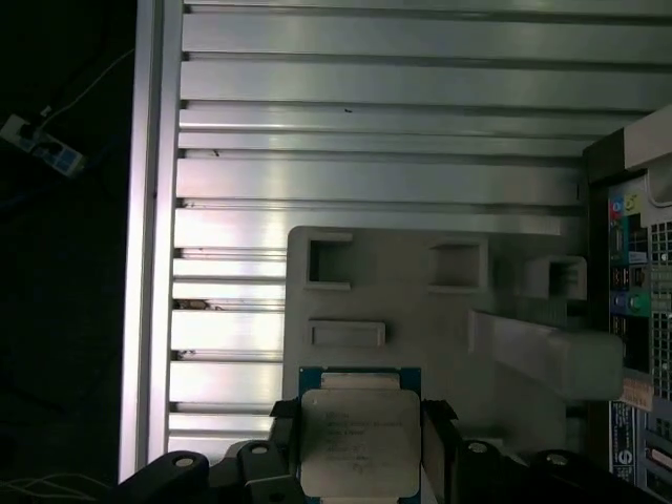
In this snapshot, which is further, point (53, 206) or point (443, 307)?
point (53, 206)

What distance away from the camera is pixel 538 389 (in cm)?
31.7

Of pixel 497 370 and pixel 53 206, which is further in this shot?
pixel 53 206

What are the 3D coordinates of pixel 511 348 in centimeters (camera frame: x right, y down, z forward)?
(10.6, 5.5, 24.9)

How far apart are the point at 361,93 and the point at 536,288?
0.652ft

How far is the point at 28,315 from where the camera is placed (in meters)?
1.124

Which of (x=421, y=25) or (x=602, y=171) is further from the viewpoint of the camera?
(x=421, y=25)

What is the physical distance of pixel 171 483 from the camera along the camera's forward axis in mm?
91

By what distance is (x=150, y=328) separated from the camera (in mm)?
323

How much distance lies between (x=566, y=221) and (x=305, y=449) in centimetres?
28.4

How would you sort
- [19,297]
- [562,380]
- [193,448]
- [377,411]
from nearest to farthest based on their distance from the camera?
[377,411], [562,380], [193,448], [19,297]

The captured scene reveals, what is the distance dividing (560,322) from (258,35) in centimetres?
33.0

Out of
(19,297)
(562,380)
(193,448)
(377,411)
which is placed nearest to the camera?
(377,411)

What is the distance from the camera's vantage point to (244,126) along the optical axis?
0.330 m

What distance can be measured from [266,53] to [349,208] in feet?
0.468

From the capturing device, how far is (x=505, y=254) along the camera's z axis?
321 millimetres

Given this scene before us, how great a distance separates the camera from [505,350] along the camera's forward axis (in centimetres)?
25.8

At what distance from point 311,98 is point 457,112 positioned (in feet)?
0.386

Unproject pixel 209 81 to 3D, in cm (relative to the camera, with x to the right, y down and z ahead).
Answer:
(-10.1, -14.1, 33.1)

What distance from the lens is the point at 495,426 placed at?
315 mm

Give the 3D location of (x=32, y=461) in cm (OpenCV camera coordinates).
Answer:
(-83.0, 55.8, 112.2)

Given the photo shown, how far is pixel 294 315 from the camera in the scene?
316 millimetres

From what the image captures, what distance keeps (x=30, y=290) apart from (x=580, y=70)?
132.5 centimetres
